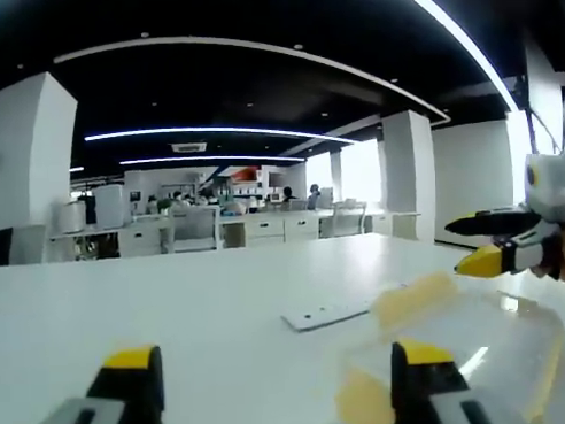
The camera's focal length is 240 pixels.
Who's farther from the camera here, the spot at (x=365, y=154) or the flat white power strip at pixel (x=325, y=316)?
The spot at (x=365, y=154).

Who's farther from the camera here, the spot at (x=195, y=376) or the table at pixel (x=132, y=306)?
The table at pixel (x=132, y=306).

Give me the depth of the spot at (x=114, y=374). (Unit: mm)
Approximately 57 mm.

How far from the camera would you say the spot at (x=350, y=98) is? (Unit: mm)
Approximately 4095 mm.

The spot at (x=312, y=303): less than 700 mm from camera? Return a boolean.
True

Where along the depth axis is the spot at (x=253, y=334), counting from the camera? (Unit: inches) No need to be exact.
Approximately 11 in.

